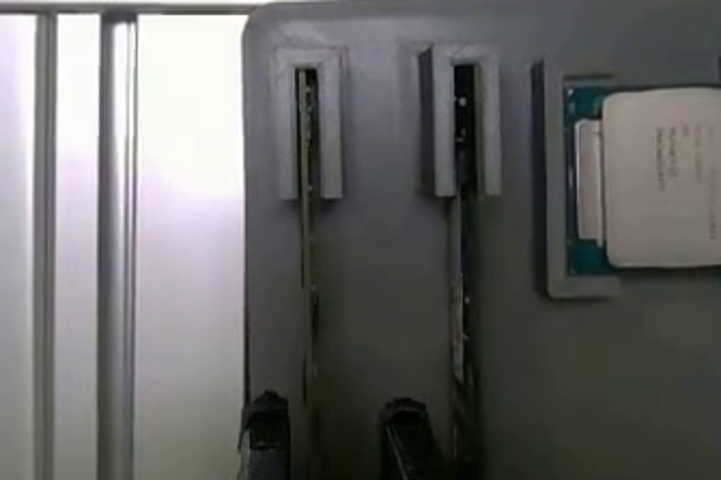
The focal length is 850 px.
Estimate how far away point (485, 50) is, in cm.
18.9
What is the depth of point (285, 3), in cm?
21.6
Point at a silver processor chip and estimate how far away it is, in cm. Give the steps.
Position in the image: (683, 149)
Opposite edges: (678, 88), (687, 264)
Apparent size = √((687 − 678)² + (264 − 88)²) = 176 px
True size ≈ 4.1 cm
Depth = focal length × true size ÷ apparent size = 850 × 4.1 ÷ 176 = 19.8 cm
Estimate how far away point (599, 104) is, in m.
0.200
